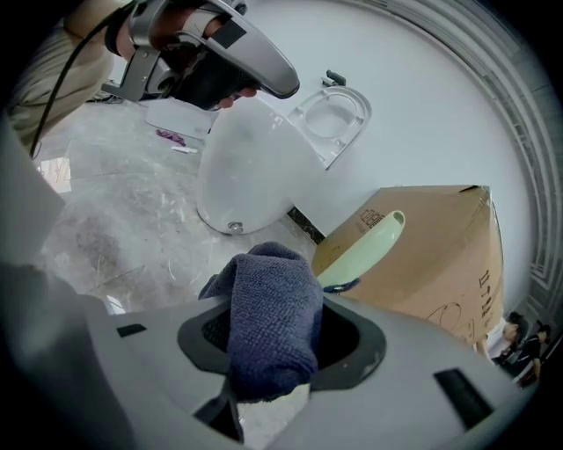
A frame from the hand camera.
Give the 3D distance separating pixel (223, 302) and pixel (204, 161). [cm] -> 39.2 centimeters
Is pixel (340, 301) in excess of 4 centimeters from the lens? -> yes
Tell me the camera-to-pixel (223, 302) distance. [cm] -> 7.8 centimeters
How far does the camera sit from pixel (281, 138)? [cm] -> 27.4 centimeters
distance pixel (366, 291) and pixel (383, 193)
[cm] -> 63.1 centimeters
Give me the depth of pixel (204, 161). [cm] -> 32.9 centimeters
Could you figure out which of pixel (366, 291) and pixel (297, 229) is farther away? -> pixel (297, 229)
